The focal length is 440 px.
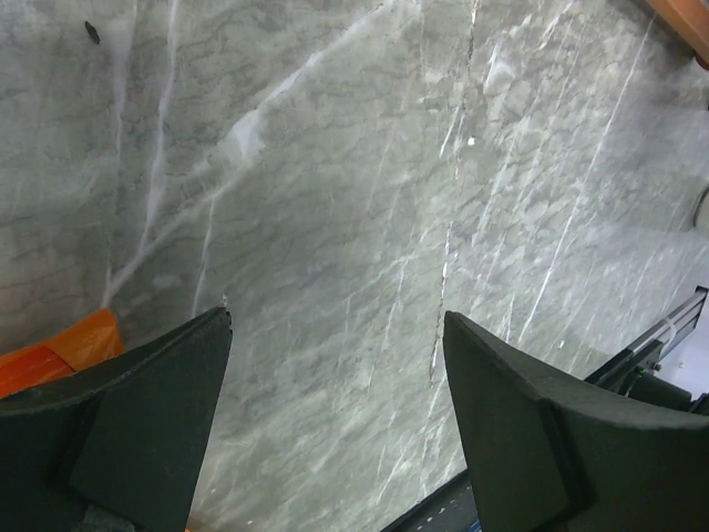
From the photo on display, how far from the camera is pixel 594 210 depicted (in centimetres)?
33.3

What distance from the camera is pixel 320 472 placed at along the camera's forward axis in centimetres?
23.2

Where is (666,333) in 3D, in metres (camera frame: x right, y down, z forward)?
(0.435, 0.089, 0.595)

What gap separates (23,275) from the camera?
0.394ft

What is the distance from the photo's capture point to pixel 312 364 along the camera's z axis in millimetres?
201

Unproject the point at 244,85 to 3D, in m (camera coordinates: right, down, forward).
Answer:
(-0.035, -0.059, 0.140)

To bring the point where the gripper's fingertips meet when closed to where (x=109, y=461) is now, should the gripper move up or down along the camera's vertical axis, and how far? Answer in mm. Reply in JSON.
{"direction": "down", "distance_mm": 17}

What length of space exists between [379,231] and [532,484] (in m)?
0.137

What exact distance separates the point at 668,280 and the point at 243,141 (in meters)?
0.583

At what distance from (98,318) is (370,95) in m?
0.125

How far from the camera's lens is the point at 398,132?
0.187 metres

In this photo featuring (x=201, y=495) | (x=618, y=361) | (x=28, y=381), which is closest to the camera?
(x=28, y=381)

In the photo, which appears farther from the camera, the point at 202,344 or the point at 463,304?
the point at 463,304

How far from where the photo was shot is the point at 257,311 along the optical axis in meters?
0.173

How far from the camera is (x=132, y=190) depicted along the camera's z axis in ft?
0.428

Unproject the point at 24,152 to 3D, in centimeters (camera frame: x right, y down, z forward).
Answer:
(-8.5, -3.0, 11.2)

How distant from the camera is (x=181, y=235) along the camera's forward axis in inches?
5.67

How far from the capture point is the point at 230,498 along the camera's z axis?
19.7 centimetres

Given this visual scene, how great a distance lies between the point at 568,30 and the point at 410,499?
313mm

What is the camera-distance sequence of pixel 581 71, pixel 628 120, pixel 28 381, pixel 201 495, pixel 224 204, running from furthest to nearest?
pixel 628 120, pixel 581 71, pixel 201 495, pixel 224 204, pixel 28 381

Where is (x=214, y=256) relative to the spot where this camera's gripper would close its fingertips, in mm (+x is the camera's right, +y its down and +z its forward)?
(-43, -22, 5)

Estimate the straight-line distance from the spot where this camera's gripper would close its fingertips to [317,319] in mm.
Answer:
46

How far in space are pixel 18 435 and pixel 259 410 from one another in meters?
0.141

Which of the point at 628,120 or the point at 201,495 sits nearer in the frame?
the point at 201,495

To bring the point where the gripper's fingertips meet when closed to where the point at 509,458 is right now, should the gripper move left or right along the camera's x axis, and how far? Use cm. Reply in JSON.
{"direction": "right", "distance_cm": 3.7}

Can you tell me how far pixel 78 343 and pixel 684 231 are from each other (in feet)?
2.001

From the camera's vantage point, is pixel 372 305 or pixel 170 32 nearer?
pixel 170 32
